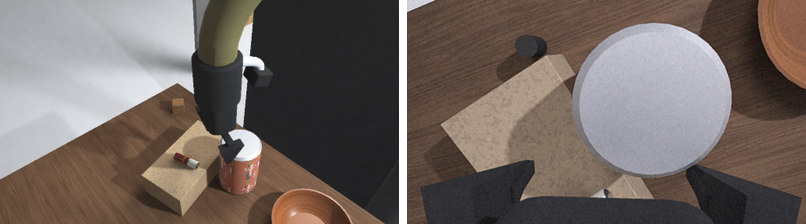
Estimate the distance that separates the can at pixel (651,100) and the cap at pixel (530,46).
Answer:
About 0.117 m apart.
Check: the cap at pixel (530,46) nearer than 0.39 m to camera? Yes or no?
Answer:
yes
Can you tell if the box at pixel (538,135) is closer to the camera than pixel (797,142)? Yes or no?
Answer:
yes
i need the depth for the can at pixel (651,100)
Answer:
The camera is 0.115 m from the can at pixel (651,100).
What's the z-distance of pixel (511,20) from the camera?
Answer:
It's 0.215 m away.
Measure how much further back pixel (688,28) is relative to pixel (424,200).
Answer:
Close to 0.130 m.
I want to know how far pixel (591,8) is from the camera.
Answer:
About 0.210 m from the camera.
Depth to pixel (546,23), please.
Answer:
Pixel (546,23) sits about 0.214 m away.
